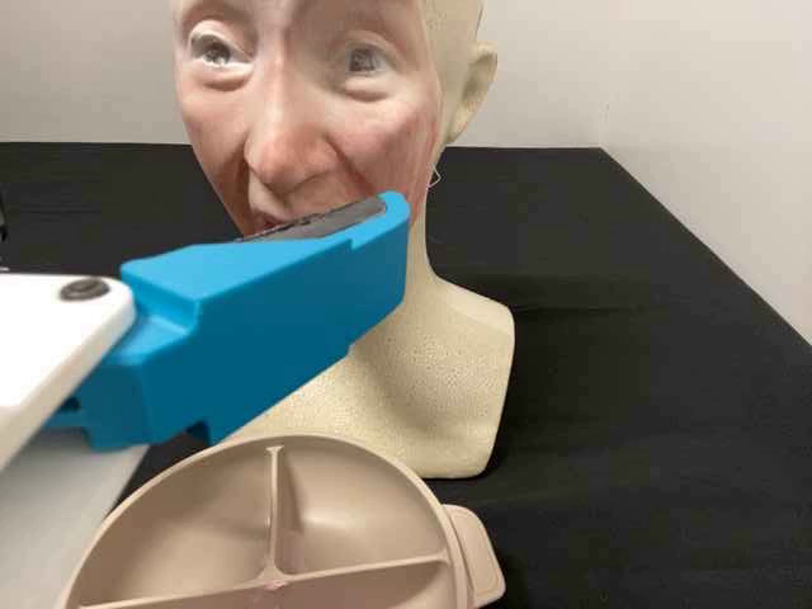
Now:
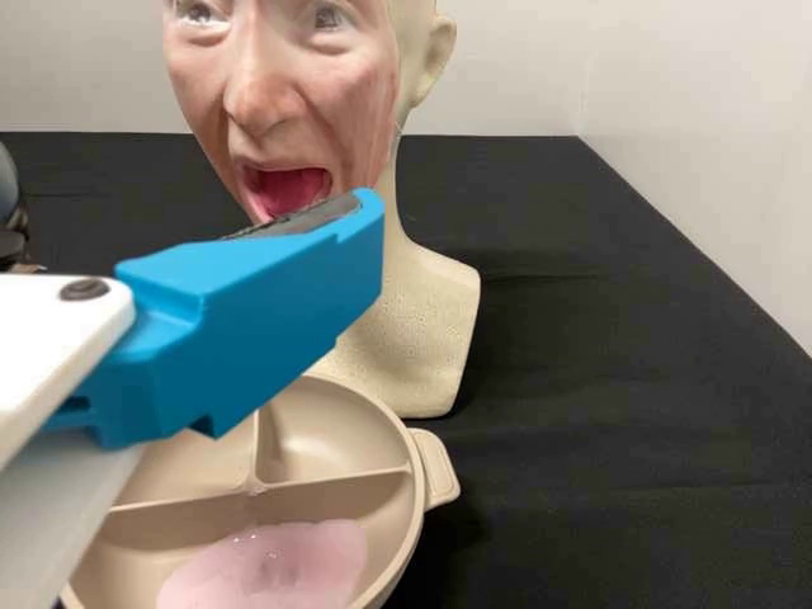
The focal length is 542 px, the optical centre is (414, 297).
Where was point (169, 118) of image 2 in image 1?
[177, 129]
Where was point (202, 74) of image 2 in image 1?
[220, 121]
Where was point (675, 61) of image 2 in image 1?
[711, 75]
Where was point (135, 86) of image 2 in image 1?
[141, 96]
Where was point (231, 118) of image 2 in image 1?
[253, 173]
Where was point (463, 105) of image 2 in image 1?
[481, 115]
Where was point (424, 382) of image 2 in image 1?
[455, 439]
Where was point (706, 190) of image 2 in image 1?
[747, 216]
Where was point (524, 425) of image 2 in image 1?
[566, 489]
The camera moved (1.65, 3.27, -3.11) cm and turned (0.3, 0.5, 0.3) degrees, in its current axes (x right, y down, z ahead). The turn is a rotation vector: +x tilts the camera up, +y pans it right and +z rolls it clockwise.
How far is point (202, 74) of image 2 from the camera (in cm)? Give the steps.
Match in image 1: (220, 121)
Lens distortion: small
With the camera's turn undone = (220, 121) rotated by (-0.3, -0.5, -0.3) degrees = (214, 125)
Disparity in y = 125 - 74 = 51 px
Pixels from centre = 125 - 297 = -172 px
Depth = (focal length * move down - pixels from centre * move ahead) / disparity = (542 * 3.27 - (-172) * (-3.11)) / 51 = (1772.34 - 534.92) / 51 = 1237.42 / 51 = 24.3 cm
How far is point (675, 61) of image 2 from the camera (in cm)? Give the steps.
Match in image 1: (711, 75)
Lens distortion: small
With the camera's turn undone = (711, 75) rotated by (-0.3, -0.5, -0.3) degrees = (703, 78)
Disparity in x = 703 - 675 = 28 px
Pixels from centre = 703 - 414 = 289 px
Depth = (focal length * move right - pixels from centre * move ahead) / disparity = (542 * 1.65 - 289 * (-3.11)) / 28 = (894.3 - (-898.79)) / 28 = 1793.09 / 28 = 64.0 cm
